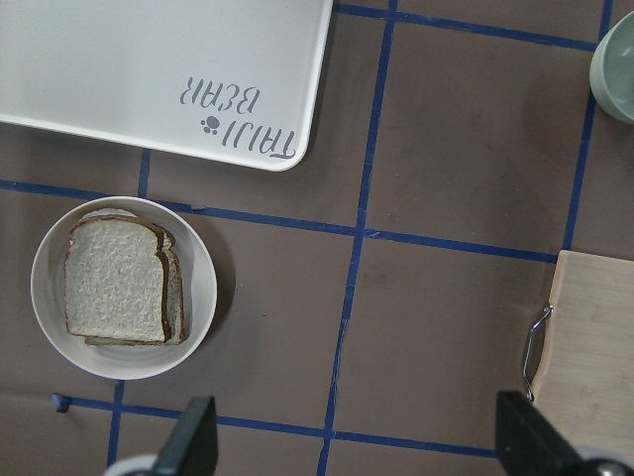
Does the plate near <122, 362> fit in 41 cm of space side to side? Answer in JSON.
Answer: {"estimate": true}
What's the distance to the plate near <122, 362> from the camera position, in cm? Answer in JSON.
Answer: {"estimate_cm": 51.1}
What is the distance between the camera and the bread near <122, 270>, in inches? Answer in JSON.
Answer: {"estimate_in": 18.5}
